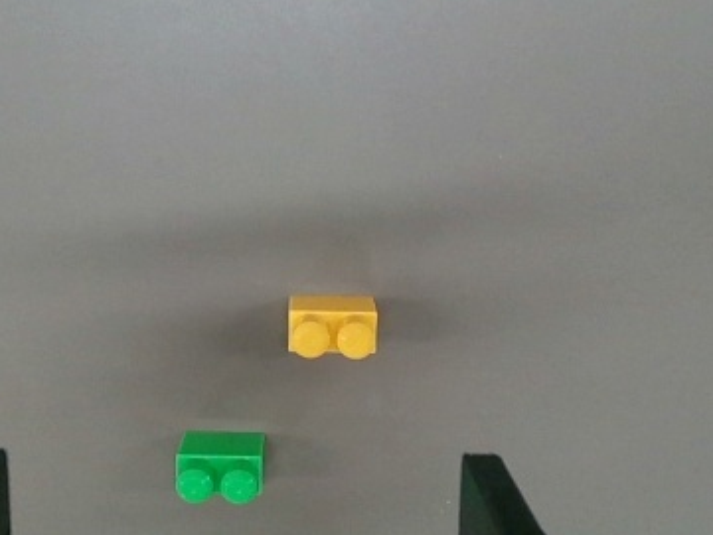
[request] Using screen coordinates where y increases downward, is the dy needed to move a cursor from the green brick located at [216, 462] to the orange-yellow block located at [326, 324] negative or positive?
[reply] negative
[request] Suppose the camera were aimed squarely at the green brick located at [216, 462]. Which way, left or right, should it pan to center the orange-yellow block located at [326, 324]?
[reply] right
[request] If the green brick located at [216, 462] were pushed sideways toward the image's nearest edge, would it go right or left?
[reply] left
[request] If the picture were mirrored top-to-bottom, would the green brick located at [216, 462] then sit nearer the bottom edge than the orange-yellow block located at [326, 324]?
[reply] no
